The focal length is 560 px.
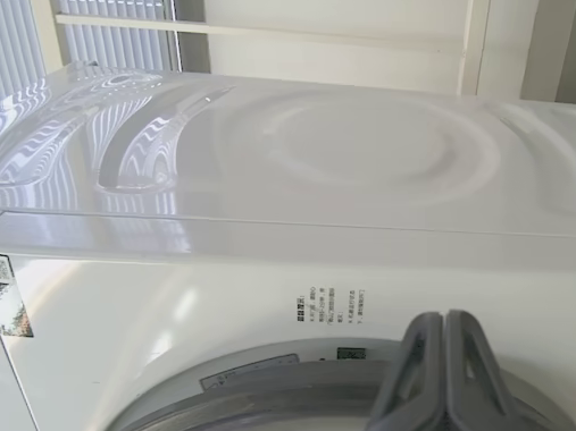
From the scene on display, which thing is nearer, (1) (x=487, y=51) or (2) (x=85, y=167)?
(2) (x=85, y=167)

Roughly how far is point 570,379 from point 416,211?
0.177 metres

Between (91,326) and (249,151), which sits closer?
(91,326)

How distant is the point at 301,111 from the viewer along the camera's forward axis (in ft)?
2.056

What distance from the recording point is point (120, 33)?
47.97 inches

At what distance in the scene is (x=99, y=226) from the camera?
426mm

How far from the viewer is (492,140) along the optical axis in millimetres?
552

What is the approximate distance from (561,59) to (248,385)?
2.973 feet

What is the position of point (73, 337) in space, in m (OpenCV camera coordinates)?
(-0.145, 0.086, 0.427)

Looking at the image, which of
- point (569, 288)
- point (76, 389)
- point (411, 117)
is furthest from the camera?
point (411, 117)

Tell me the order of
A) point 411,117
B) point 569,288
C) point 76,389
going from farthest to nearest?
point 411,117
point 76,389
point 569,288

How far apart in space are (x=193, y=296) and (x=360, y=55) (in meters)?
0.881

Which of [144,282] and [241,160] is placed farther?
[241,160]

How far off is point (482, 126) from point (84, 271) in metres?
0.408

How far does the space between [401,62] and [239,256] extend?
88.4 centimetres

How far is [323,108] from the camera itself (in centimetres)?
63.4

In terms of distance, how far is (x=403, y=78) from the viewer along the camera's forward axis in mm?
1164

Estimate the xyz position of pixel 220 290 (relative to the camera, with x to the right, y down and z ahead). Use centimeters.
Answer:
(-4.3, 5.1, 39.3)

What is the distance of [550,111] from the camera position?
0.641m

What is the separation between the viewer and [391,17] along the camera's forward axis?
1.123 meters

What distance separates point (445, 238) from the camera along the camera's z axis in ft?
1.283

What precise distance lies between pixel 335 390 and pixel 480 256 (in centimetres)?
13.4

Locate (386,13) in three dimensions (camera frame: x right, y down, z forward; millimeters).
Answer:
(199, -409, 1121)
